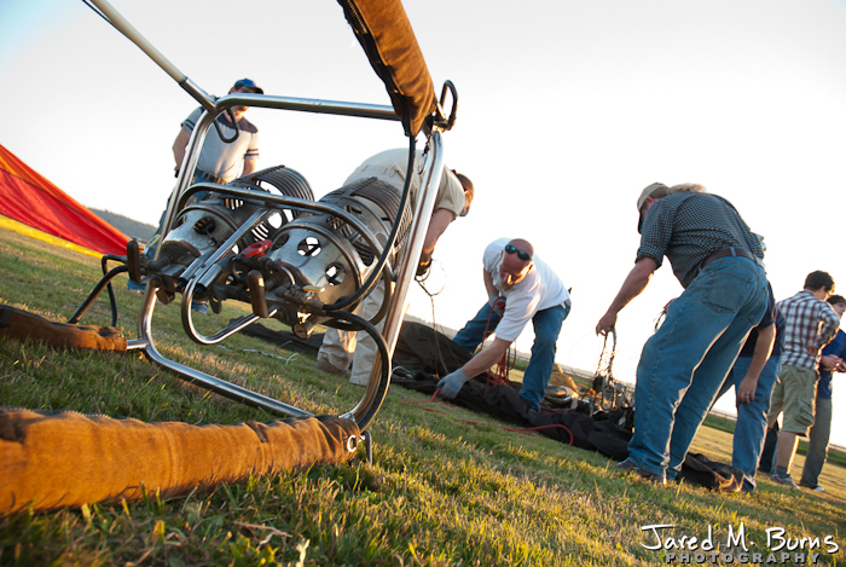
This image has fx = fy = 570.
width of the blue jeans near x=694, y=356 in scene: 0.40 m
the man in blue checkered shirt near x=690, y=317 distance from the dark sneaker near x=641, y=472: 0.78 m
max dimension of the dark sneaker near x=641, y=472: 0.26 m
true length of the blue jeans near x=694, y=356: 1.12 m
